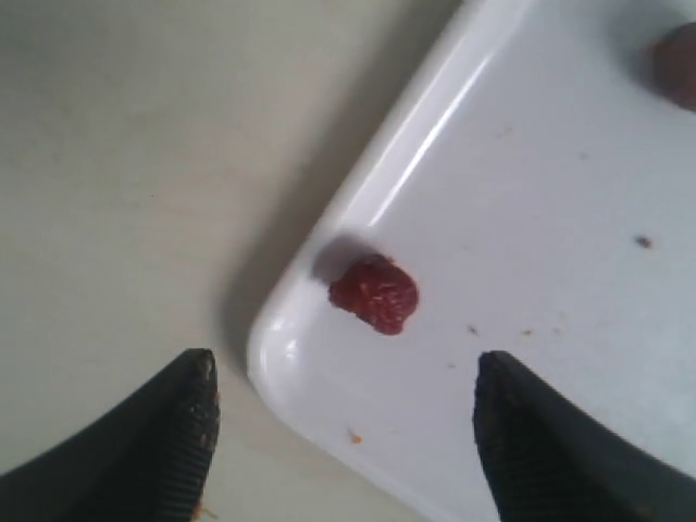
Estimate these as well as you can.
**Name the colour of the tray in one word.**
White

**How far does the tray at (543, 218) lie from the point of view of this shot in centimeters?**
~18.4 cm

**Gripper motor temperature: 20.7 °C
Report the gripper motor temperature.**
20.7 °C

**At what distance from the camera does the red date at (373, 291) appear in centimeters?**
~17.3 cm

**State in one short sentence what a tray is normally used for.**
A tray is used for holding or carrying items such as food.

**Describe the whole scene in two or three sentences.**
A shallow dish with rounded corners rests on a beige surface. Inside it are a wrinkled, dark red piece that looks like dried fruit, part of another reddish-brown item near the upper right edge, and a few scattered crumbs. Two dark gripper fingers reach in from the bottom of the view.

